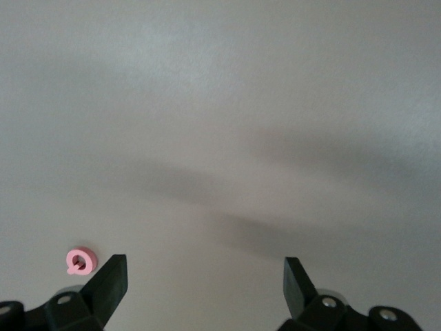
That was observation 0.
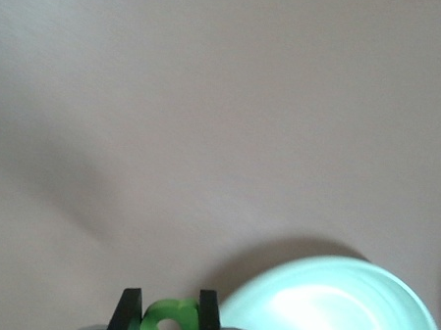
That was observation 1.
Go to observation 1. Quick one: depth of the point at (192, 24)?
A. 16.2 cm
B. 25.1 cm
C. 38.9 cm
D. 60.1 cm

B.

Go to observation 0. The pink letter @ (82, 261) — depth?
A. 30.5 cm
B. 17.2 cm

A.

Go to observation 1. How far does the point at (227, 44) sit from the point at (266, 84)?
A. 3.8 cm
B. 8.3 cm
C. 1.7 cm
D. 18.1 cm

A.

